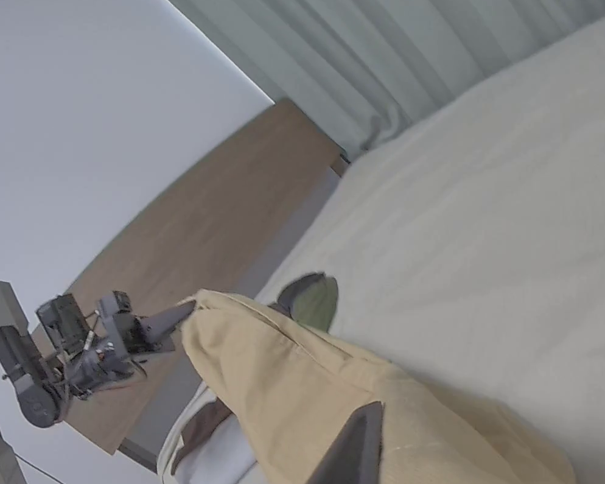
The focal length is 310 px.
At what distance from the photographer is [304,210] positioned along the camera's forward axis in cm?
134.7

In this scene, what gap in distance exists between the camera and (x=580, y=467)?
4.89 inches

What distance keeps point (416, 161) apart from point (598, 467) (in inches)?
32.20

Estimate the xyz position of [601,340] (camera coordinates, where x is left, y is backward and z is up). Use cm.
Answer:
(-22.1, -16.4, -7.8)

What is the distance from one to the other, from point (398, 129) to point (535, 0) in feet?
2.41

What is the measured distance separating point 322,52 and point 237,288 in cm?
99.4

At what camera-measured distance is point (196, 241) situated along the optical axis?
111.2 centimetres

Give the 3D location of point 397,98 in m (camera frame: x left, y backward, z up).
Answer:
(-0.367, -1.180, 0.588)

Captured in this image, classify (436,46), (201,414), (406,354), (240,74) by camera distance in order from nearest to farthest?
1. (406,354)
2. (201,414)
3. (436,46)
4. (240,74)

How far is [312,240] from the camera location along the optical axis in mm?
1042

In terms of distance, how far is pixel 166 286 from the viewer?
102.6 cm

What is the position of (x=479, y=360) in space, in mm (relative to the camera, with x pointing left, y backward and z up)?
(-163, -258, -116)

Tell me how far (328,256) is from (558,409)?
2.200 feet

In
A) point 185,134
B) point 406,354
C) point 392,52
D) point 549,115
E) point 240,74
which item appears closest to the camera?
point 406,354

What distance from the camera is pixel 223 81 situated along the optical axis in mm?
1419

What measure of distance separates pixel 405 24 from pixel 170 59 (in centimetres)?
103.3

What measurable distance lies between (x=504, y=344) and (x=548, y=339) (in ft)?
0.15

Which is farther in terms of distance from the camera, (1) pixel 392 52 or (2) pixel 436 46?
(1) pixel 392 52

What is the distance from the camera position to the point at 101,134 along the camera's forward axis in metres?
1.13

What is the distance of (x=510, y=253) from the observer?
0.31m

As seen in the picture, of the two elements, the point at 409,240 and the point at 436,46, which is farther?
the point at 436,46

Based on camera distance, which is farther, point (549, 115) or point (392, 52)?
point (392, 52)

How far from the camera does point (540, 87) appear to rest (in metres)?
0.54
